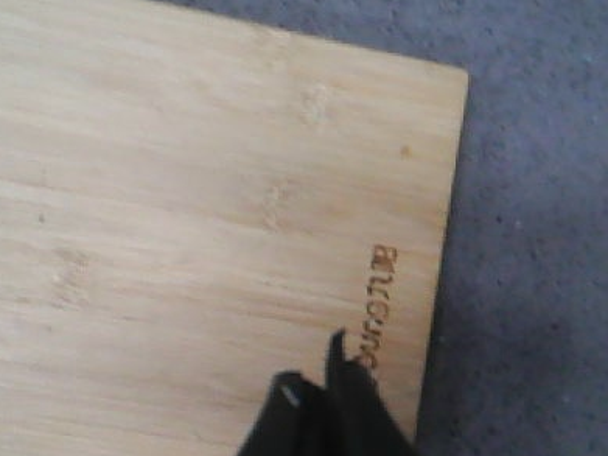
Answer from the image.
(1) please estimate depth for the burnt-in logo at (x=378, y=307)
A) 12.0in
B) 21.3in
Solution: A
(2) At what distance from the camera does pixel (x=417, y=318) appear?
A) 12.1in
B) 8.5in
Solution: A
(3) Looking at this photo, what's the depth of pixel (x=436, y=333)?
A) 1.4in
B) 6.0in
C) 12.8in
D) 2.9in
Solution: C
